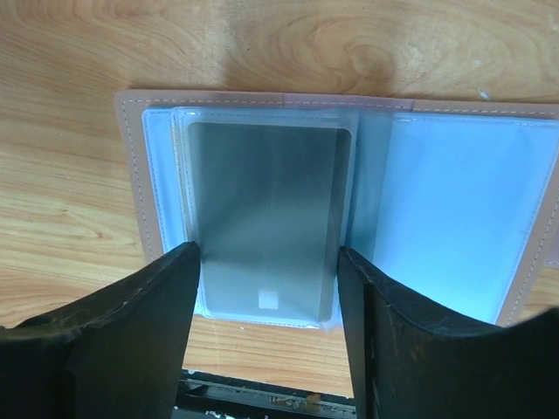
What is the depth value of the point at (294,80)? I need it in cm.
The picture puts the point at (294,80) at a depth of 12.5cm.
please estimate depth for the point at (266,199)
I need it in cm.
Along the camera's viewing axis, the point at (266,199) is 13.6cm out.
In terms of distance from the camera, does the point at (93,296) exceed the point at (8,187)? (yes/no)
No.
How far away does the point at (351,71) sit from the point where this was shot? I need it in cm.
Along the camera's viewing axis, the point at (351,71) is 12.2cm out.
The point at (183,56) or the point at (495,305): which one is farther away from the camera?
Comparing how far the point at (183,56) and the point at (495,305) are from the camera, the farther is the point at (495,305).
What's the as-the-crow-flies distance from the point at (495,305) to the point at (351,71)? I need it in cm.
Taking depth into account, the point at (495,305) and the point at (351,71) are 11.3cm apart.
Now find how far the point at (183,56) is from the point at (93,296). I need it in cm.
The point at (93,296) and the point at (183,56) are 8.1cm apart.
